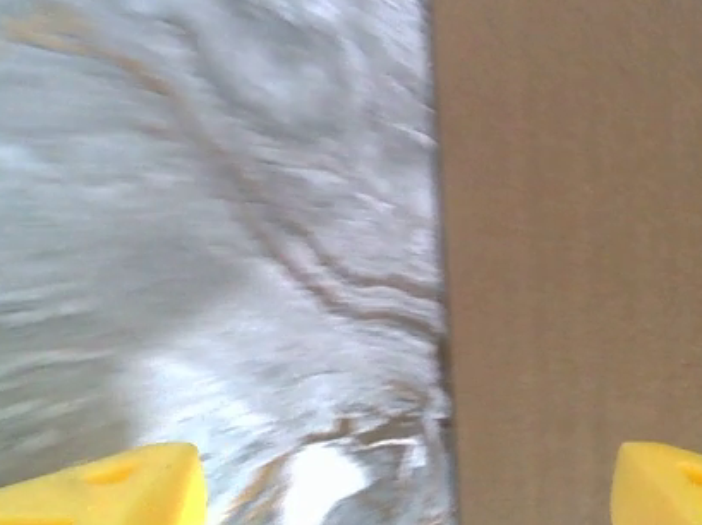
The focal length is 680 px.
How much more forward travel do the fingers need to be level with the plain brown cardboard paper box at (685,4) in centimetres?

Approximately 5 cm.

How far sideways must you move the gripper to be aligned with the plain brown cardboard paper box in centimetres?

Roughly 5 cm to the right.

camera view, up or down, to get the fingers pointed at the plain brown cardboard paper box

Shift up, then it points at the plain brown cardboard paper box.

